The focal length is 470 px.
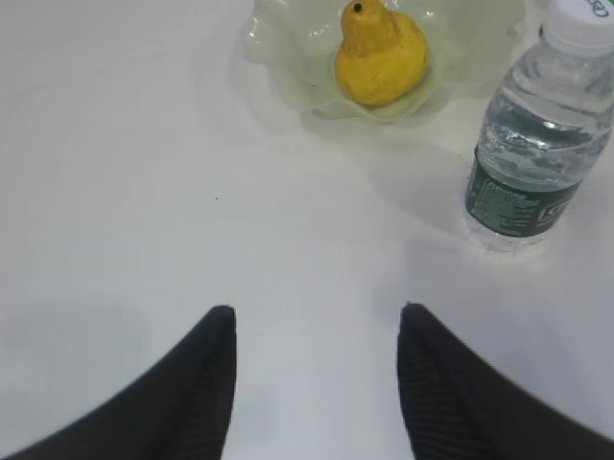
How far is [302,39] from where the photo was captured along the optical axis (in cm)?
43.7

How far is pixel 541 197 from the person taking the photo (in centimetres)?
25.7

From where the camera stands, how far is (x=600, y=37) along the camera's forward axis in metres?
0.182

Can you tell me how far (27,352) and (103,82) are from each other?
0.264m

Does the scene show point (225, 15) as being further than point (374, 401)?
Yes

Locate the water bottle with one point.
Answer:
[537,145]

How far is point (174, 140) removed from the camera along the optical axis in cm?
42.0

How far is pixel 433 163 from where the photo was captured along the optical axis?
367mm

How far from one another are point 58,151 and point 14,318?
15.6 centimetres

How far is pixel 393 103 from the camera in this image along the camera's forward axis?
39.1 cm

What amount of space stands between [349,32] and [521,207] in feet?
0.580

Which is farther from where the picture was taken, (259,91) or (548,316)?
(259,91)

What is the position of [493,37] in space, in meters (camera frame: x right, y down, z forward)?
(0.148, -0.140, 0.376)

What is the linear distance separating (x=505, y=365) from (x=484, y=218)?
9.0 cm

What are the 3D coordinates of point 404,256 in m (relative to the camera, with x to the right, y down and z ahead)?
(0.069, 0.029, 0.333)

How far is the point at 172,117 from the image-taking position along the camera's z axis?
434mm

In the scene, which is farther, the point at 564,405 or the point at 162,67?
the point at 162,67

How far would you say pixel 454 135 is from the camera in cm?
37.7
